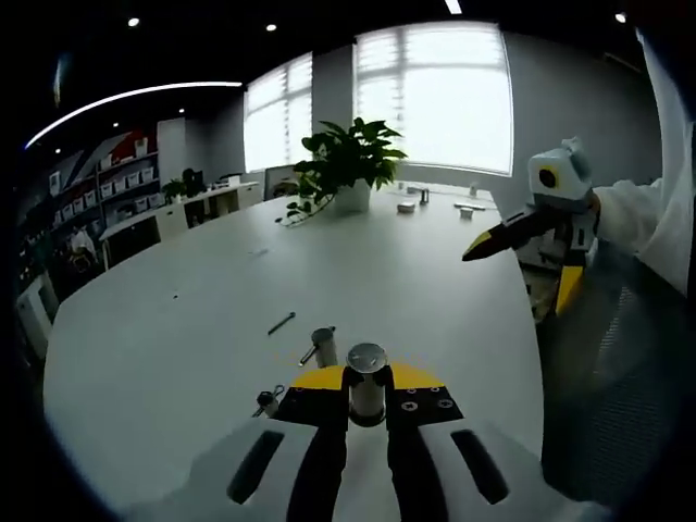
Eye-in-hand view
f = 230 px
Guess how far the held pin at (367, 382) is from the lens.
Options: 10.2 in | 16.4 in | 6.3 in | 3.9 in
3.9 in
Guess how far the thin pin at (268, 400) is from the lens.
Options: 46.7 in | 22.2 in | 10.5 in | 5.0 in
5.0 in
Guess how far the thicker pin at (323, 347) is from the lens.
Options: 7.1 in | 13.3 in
7.1 in
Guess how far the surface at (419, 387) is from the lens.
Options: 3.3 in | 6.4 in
3.3 in
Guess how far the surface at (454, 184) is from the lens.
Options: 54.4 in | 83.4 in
83.4 in
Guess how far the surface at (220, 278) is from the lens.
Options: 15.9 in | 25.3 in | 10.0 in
15.9 in
